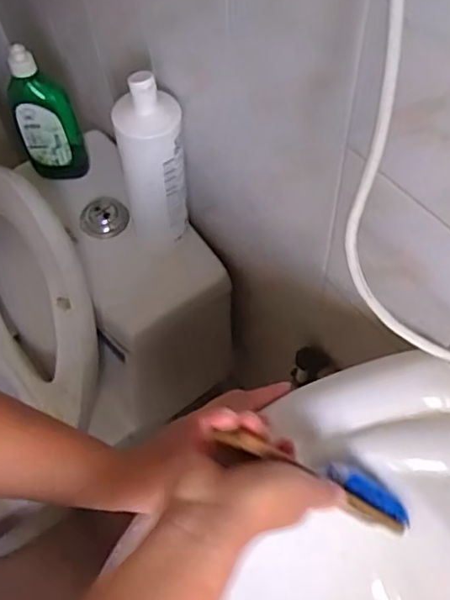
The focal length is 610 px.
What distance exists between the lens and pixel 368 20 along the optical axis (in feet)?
1.231

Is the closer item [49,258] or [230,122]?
[230,122]

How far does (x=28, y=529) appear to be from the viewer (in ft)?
4.082

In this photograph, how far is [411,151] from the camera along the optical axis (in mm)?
399

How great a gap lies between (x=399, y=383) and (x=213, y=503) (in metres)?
0.213

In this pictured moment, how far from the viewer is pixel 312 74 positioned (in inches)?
17.84

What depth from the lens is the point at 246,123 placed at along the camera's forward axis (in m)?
0.593

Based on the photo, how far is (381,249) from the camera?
1.626ft

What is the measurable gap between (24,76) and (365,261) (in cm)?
49.6

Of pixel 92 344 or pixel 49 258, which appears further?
pixel 92 344

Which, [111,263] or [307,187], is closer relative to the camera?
[307,187]

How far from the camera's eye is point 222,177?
0.699 meters

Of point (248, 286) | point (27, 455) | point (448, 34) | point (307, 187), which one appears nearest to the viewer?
point (448, 34)

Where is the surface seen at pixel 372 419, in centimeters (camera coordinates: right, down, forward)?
(12.1, 9.8, 49.7)

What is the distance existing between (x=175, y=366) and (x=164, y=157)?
369 mm

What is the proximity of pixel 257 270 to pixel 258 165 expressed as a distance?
0.560 feet

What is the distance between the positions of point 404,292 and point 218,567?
28.0cm

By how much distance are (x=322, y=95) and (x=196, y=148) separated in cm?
26.6

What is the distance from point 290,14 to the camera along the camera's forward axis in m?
0.435

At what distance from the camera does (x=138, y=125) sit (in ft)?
2.055

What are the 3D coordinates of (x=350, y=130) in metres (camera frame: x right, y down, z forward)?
(0.095, -0.129, 0.452)

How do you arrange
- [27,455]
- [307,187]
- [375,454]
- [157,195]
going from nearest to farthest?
1. [27,455]
2. [375,454]
3. [307,187]
4. [157,195]

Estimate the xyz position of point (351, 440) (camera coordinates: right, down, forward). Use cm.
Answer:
(10.2, 11.3, 48.9)
